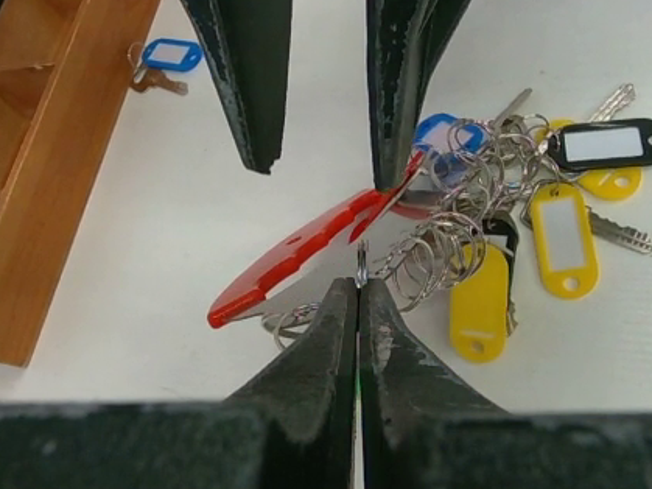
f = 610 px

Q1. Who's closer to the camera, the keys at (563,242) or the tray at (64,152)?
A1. The keys

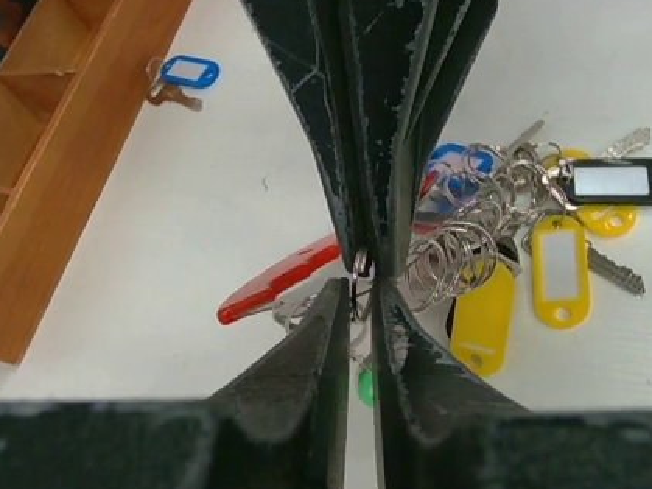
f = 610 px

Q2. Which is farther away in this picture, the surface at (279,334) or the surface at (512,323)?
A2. The surface at (279,334)

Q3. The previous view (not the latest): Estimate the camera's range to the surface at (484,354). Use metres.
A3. Approx. 0.235 meters

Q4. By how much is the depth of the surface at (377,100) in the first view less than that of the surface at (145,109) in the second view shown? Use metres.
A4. 0.287 meters

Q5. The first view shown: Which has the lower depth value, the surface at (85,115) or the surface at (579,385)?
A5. The surface at (579,385)

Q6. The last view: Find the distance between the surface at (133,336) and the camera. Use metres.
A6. Approx. 0.329 meters

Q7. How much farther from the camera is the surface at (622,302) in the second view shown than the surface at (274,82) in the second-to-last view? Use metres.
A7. 0.085 meters

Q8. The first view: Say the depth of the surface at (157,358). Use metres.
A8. Approx. 0.313 meters

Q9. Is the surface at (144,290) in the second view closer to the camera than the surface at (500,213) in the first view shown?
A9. No

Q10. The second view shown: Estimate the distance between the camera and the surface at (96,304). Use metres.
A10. Approx. 0.351 meters

